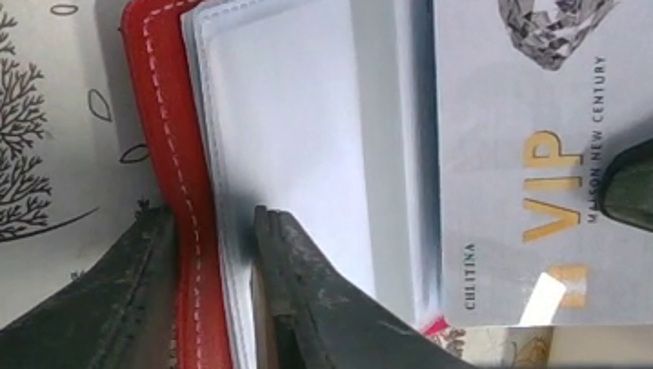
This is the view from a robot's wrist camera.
Need depth of pixel (251, 328) from the camera. Reply in plain English.
In camera coordinates, pixel (251, 328) has a depth of 16.0 cm.

Let me know the depth of pixel (528, 299). Reply in plain English.
The photo places pixel (528, 299) at a depth of 18.9 cm.

What's the depth of pixel (452, 119) in this frame? Reply in plain English.
Pixel (452, 119) is at a depth of 17.2 cm.

Guess how far pixel (601, 115) is from the lens. Reply in plain English.
The depth of pixel (601, 115) is 16.9 cm.

Depth check: is pixel (202, 344) in front of pixel (504, 346) from the camera's point of view? True or false?
True

Give an estimate of the distance between pixel (601, 115) and pixel (381, 93). Reply in plain English.
The straight-line distance between pixel (601, 115) and pixel (381, 93) is 4.5 cm.

Distance of pixel (504, 346) relative to pixel (202, 344)? Reply in plain English.
Pixel (504, 346) lies at a distance from pixel (202, 344) of about 11.7 cm.

